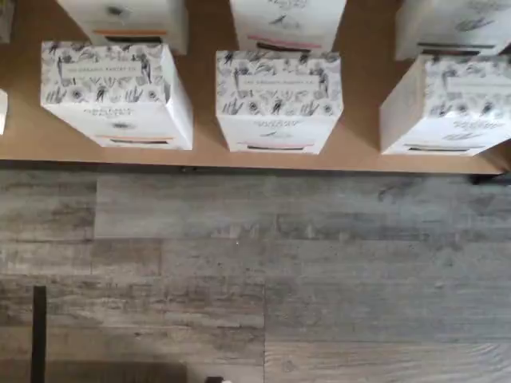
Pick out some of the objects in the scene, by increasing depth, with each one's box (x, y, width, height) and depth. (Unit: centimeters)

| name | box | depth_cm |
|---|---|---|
| white patterned cardboard box | [380, 55, 131, 101] | 45.5 |
| white patterned cardboard box | [41, 41, 152, 109] | 45.8 |
| white patterned cardboard box | [216, 51, 127, 103] | 46.0 |
| white patterned cardboard box | [231, 0, 115, 53] | 54.6 |
| white patterned cardboard box | [396, 0, 115, 60] | 54.7 |
| white patterned cardboard box | [57, 0, 131, 54] | 56.7 |

